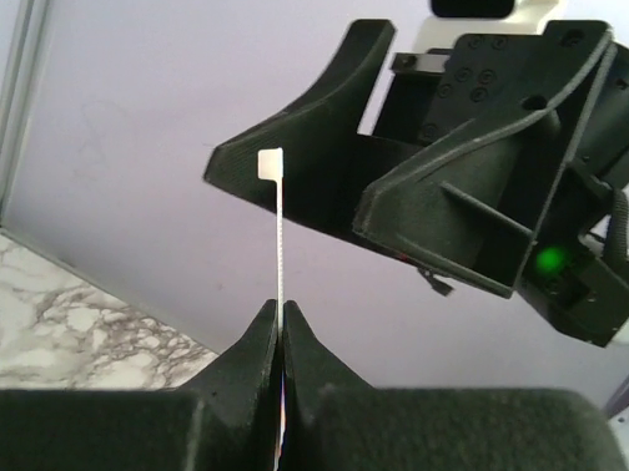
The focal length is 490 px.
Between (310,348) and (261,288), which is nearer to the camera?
(310,348)

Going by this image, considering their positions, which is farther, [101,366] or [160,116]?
[160,116]

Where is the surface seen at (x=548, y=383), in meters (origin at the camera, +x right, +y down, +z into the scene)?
(0.343, 0.217, 0.726)

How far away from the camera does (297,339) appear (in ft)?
0.357

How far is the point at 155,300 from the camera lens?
0.804 m

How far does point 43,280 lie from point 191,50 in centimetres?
39.3

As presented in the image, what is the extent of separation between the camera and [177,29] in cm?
68.3

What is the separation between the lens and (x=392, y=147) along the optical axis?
21.7cm

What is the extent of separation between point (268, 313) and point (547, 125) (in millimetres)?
118

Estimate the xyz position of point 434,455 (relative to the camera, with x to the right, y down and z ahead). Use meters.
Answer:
(0.008, 0.014, 0.031)

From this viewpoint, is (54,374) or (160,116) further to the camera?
(160,116)

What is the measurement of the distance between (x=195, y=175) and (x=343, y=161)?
54.8 cm

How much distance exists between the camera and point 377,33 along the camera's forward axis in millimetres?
225

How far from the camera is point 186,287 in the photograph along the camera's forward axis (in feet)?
2.581

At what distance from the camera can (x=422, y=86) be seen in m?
0.224

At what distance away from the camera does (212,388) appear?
0.080 metres

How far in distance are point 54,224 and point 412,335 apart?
614 millimetres

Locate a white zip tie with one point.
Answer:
[277,229]
